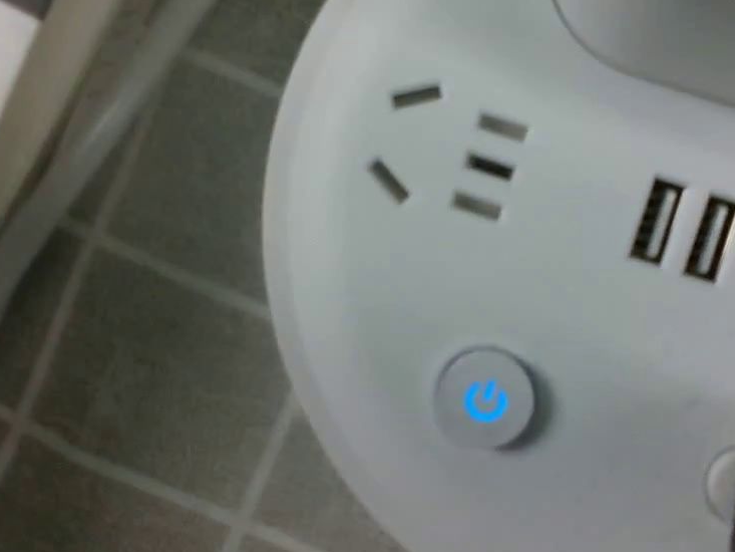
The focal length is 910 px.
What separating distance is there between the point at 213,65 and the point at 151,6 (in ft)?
0.057

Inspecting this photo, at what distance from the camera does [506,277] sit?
138mm

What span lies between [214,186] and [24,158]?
1.36 inches

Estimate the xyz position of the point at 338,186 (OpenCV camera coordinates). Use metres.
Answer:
(-0.004, -0.014, 0.142)

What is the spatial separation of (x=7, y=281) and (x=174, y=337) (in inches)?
1.26

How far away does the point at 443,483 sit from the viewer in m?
0.142

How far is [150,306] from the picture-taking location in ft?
0.588

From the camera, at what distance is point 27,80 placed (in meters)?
0.144

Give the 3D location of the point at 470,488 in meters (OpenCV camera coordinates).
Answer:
(0.016, 0.033, 0.141)

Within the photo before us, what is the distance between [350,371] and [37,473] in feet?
0.249

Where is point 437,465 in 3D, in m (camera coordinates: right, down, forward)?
(0.011, 0.029, 0.142)

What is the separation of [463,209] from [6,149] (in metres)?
0.071

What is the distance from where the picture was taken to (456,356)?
139mm

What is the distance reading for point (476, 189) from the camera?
0.452 feet

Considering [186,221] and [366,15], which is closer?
[366,15]

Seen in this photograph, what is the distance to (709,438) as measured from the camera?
0.439 ft

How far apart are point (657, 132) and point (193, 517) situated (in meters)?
0.113

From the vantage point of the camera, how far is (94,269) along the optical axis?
0.592 feet

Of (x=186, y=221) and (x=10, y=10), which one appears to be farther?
(x=186, y=221)

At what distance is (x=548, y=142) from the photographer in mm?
136

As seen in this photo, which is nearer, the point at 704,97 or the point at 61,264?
the point at 704,97
